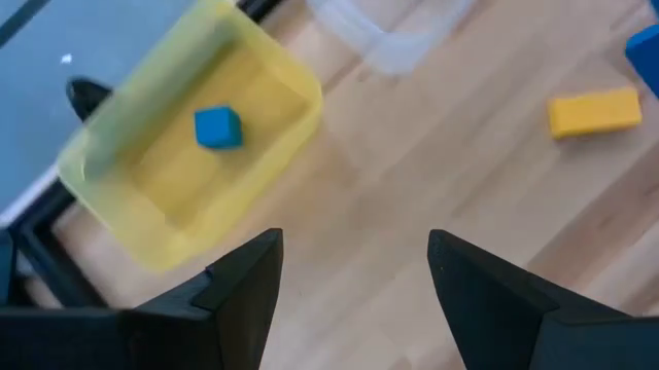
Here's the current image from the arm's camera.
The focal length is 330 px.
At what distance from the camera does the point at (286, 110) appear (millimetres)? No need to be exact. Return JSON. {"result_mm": 302}
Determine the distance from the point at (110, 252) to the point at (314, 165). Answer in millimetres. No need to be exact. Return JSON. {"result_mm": 208}
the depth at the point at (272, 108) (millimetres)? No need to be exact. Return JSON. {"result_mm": 304}
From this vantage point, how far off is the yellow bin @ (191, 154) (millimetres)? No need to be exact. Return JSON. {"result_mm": 308}
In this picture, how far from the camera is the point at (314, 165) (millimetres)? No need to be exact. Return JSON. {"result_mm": 296}
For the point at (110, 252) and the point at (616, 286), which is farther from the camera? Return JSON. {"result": "point at (110, 252)"}
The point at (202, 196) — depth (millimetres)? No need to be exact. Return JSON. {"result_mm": 304}
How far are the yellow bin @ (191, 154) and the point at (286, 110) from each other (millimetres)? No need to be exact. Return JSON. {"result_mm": 98}
